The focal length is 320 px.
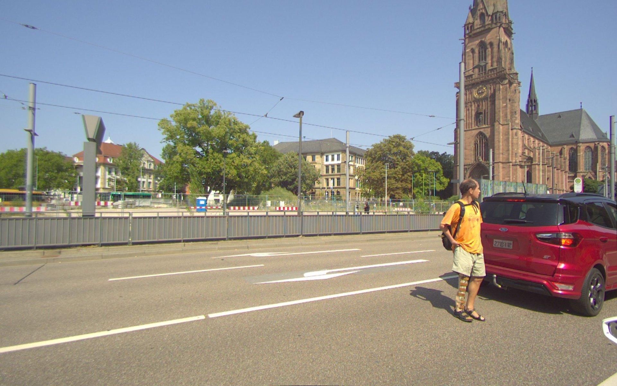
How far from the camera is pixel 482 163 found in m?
79.5

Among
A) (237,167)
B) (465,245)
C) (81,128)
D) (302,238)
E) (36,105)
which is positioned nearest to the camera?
(465,245)

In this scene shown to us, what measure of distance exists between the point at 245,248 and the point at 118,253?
3.40 metres

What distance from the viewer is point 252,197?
251 ft

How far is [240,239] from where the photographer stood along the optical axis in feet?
35.2

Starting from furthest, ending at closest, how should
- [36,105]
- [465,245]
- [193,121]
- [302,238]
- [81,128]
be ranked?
[193,121], [36,105], [302,238], [81,128], [465,245]

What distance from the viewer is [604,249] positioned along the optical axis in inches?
177

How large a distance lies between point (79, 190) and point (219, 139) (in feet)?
183

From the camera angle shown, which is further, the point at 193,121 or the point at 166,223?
the point at 193,121

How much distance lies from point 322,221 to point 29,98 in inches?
640

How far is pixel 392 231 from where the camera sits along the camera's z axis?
46.7ft

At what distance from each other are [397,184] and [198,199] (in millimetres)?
48657

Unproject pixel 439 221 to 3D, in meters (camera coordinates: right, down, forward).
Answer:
(1.63, 0.32, 4.04)

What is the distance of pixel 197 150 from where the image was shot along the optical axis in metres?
62.6

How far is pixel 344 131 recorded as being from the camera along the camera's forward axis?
1028 inches

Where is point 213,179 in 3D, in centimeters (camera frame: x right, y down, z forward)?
(-1950, -308, 6368)

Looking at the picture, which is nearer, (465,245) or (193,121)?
(465,245)

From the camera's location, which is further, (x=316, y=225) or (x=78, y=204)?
(x=316, y=225)

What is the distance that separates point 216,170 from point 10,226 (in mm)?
55346

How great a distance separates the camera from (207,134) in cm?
5935

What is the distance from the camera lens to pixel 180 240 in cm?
980

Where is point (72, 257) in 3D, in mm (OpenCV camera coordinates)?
(-6119, 1526, 8112)

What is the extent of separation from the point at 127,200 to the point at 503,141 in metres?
86.1
